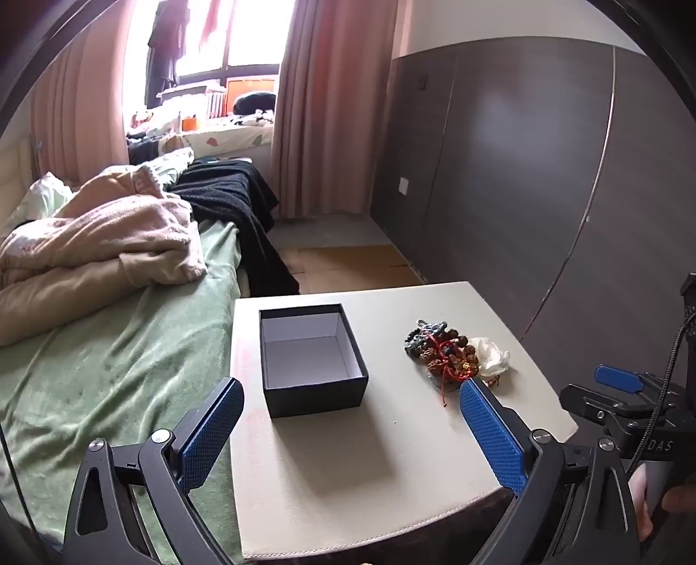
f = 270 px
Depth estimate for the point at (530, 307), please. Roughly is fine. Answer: 683 millimetres
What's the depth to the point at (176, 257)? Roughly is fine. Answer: 414 millimetres
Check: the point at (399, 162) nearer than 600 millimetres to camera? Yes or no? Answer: no
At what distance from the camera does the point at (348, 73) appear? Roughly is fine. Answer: 1122 millimetres
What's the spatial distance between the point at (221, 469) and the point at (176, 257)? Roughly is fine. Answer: 377 millimetres
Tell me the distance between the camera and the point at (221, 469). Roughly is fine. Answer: 208 millimetres
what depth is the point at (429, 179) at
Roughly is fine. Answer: 1115 millimetres
